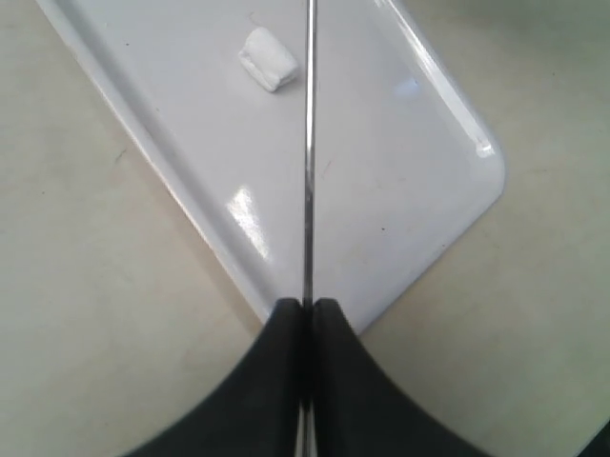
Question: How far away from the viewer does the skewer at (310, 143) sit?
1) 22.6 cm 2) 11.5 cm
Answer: 1)

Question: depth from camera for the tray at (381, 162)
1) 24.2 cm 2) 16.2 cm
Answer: 1)

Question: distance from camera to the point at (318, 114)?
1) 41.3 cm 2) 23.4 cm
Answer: 2)

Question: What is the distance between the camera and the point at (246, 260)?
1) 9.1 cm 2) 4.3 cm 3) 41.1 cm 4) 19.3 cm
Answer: 4)

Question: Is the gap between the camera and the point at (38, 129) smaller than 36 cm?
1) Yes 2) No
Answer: 1)

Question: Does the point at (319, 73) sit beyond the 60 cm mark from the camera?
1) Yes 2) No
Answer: 2)

